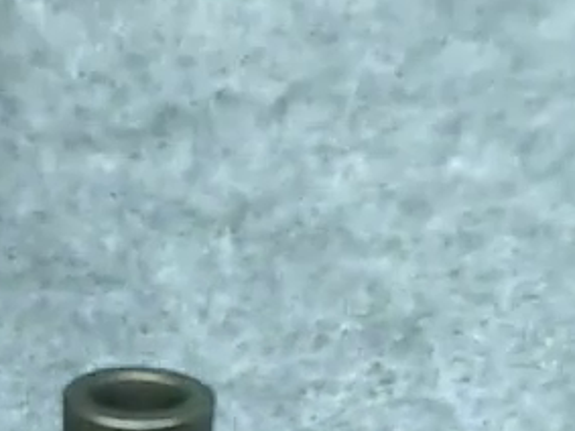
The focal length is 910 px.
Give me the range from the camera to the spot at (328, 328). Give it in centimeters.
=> around 14 centimeters
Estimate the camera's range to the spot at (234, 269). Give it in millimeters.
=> around 136 millimeters
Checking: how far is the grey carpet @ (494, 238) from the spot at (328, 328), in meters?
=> around 0.03 meters
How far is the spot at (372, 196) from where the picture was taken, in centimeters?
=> around 14 centimeters
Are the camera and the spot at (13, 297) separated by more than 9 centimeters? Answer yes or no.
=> yes
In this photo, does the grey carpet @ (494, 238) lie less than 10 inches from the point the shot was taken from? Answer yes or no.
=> yes
